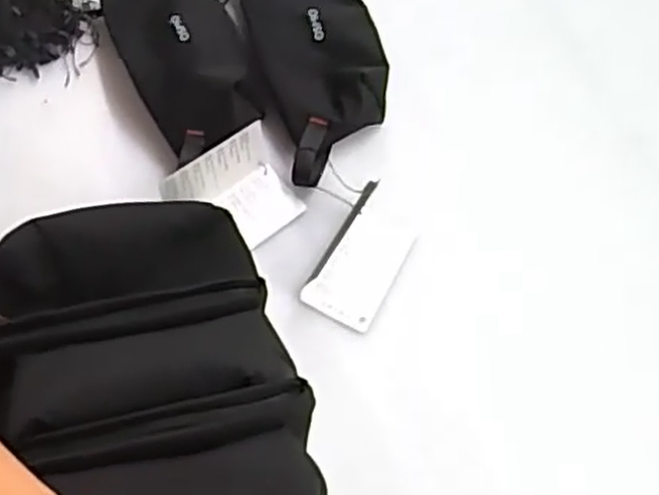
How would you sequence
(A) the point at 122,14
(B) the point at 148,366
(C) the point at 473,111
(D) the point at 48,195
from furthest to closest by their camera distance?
(C) the point at 473,111, (A) the point at 122,14, (D) the point at 48,195, (B) the point at 148,366

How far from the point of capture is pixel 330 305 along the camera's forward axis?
0.57 m

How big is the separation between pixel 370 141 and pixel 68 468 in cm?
34.5

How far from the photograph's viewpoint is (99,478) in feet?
1.36

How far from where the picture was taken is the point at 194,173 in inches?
22.37

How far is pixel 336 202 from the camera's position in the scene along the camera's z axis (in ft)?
1.98

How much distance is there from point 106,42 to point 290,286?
273 millimetres

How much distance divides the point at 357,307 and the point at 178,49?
24.6 cm

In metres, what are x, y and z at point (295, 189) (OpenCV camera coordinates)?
(-0.027, -0.045, 0.606)

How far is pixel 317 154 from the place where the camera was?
61.6 centimetres

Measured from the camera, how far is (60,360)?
444 millimetres

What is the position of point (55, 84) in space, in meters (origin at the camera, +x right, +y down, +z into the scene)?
(-0.231, -0.138, 0.632)

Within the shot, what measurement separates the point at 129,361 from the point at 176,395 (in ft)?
0.11

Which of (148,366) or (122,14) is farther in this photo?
(122,14)

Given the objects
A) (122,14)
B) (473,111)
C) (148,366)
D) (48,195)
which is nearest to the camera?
(148,366)

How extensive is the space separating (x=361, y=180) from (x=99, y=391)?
10.67 inches

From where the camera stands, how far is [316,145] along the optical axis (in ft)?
1.99

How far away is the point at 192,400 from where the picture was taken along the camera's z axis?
0.45 m

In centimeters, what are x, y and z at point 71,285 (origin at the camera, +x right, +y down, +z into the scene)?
(-17.3, 2.6, 51.1)

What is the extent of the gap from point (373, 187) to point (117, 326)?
0.24m

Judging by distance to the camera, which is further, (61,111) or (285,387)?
(61,111)

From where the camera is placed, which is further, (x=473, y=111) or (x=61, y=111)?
(x=473, y=111)

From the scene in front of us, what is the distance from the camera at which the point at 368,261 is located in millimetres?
590
